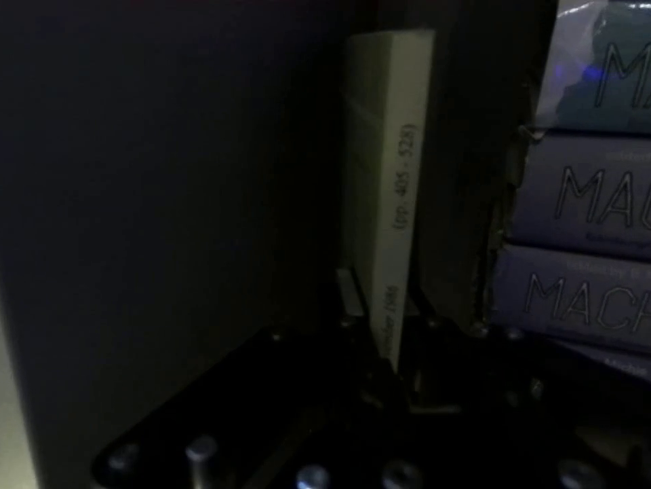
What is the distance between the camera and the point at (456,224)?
It's roughly 0.36 m from the lens.
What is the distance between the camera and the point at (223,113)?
It's roughly 0.15 m from the lens.
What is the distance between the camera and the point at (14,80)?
It's roughly 0.08 m from the lens.
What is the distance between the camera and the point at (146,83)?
It's roughly 0.12 m from the lens.
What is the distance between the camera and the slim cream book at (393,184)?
It's roughly 0.12 m from the lens.
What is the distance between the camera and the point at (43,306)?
It's roughly 0.10 m from the lens.
